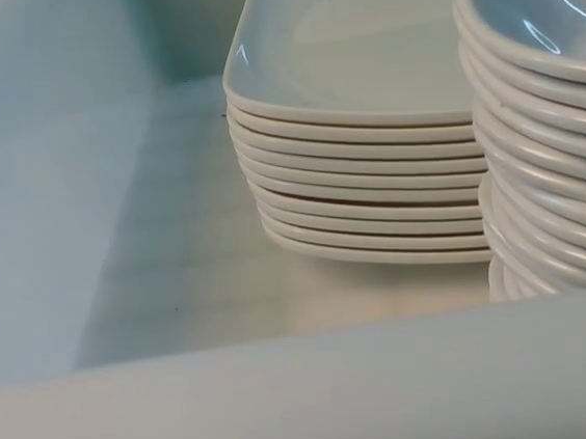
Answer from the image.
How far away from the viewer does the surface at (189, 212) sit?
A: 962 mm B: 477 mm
B
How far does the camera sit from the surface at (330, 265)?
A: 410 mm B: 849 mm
A
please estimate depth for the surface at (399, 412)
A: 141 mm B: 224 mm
A
